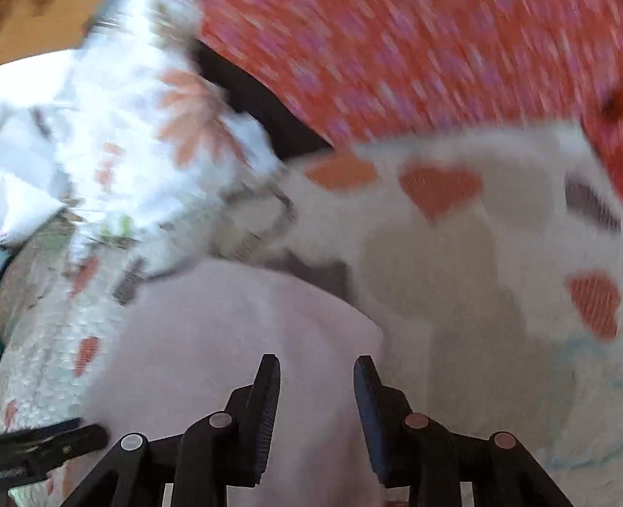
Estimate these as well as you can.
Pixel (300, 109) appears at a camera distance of 15.1 inches.
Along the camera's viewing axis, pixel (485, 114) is 12.8 inches out.
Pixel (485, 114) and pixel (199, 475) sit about 17.8 inches from each other.
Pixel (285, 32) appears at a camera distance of 11.9 inches.
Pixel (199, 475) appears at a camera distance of 2.0 inches.
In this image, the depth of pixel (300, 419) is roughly 5.1 inches.
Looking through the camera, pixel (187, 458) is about 2.2 inches away.
